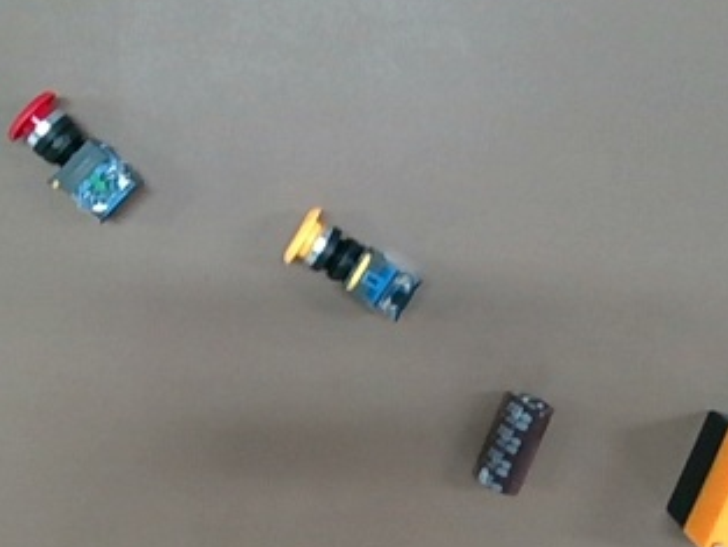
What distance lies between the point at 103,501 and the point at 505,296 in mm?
302

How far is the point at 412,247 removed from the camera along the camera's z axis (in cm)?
57.6

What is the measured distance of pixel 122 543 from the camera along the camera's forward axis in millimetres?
599

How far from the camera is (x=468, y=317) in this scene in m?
0.585

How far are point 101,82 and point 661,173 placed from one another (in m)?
0.350

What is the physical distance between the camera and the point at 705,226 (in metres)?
0.582

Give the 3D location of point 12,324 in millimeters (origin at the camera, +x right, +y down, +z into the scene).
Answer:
(-229, 33, 571)

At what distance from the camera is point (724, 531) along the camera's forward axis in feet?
1.814

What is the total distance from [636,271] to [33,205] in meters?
0.383

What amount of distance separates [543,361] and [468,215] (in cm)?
10.8

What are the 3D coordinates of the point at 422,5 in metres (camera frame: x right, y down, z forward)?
(0.034, -0.159, 0.553)

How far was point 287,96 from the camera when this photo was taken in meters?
0.557

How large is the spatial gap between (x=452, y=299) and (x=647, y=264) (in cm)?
12.5

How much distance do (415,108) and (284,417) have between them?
21.4cm

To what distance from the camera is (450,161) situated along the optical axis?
56.8 centimetres

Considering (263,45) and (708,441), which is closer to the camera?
(263,45)

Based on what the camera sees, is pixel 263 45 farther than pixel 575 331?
No

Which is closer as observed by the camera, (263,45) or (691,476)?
(263,45)

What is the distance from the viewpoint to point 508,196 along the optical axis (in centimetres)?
57.3

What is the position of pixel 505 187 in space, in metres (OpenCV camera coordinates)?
(0.087, -0.053, 0.573)

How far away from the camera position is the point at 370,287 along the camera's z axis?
546 millimetres
